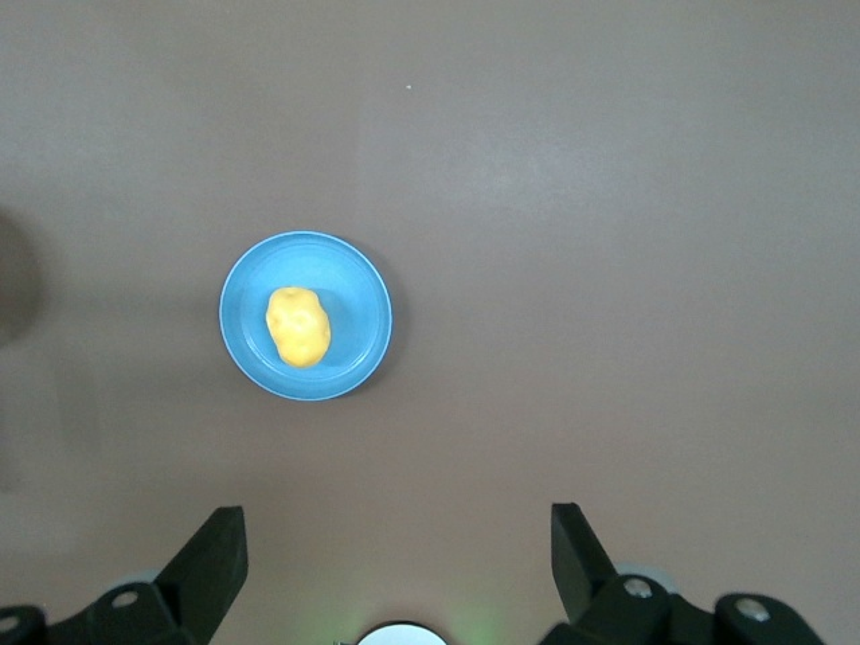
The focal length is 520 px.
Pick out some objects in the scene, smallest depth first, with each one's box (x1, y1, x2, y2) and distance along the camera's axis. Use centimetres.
- yellow potato: [266, 286, 331, 368]; 56.1 cm
- blue plate: [219, 231, 392, 400]; 60.7 cm

